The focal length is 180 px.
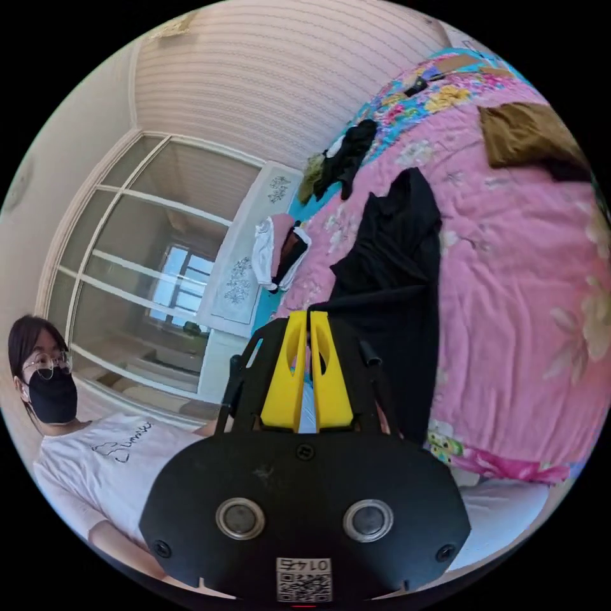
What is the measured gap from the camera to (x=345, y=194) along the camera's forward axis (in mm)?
590

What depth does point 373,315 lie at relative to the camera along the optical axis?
13.41 inches

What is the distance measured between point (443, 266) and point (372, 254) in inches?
7.67

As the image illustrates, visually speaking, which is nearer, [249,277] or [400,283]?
[400,283]

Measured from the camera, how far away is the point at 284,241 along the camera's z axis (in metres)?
0.765

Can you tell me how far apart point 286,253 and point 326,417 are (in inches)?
31.86

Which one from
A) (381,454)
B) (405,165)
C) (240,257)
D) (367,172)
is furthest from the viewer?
(240,257)

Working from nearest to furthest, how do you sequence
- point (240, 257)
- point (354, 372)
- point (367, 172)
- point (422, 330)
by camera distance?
point (354, 372)
point (422, 330)
point (367, 172)
point (240, 257)

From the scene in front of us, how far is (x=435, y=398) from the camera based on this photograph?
199 mm

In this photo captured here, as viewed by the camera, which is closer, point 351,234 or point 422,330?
point 422,330

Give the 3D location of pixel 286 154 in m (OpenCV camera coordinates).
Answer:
(-0.202, -1.504, 1.289)

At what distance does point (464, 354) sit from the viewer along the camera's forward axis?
0.176m

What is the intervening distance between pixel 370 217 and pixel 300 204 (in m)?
1.016

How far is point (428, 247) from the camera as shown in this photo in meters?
0.243

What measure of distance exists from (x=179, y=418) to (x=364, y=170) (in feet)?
7.454

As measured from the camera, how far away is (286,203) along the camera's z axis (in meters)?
1.445

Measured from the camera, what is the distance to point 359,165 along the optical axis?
0.575 metres

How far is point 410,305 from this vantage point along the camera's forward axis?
0.272m

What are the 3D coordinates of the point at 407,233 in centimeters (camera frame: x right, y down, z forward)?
(19.2, -15.2, 29.2)

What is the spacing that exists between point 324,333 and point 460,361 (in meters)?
0.218

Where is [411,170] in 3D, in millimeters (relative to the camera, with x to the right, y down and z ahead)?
(249, -341, 300)

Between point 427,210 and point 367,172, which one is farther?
point 367,172

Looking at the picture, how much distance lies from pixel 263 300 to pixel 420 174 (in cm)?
119.1
